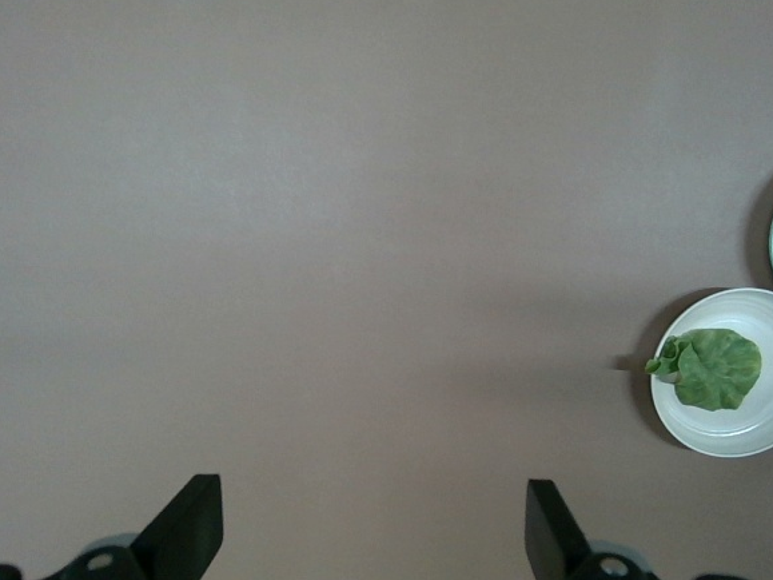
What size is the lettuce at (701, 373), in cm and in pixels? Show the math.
Real span ~ 9.9 cm
Edges: (679, 399), (738, 333)
Span in the image = sqrt((738 - 679)**2 + (399 - 333)**2) = 89 px
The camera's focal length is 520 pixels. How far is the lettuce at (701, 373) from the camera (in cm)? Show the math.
Distance = focal length * real span / span in the image = 520 * 9.9 / 89 = 57.8 cm
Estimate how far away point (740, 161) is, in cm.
57.0
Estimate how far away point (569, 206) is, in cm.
57.8
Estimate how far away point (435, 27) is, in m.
0.550
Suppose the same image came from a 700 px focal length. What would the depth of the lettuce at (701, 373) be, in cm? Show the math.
Distance = focal length * real span / span in the image = 700 * 9.9 / 89 = 77.9 cm
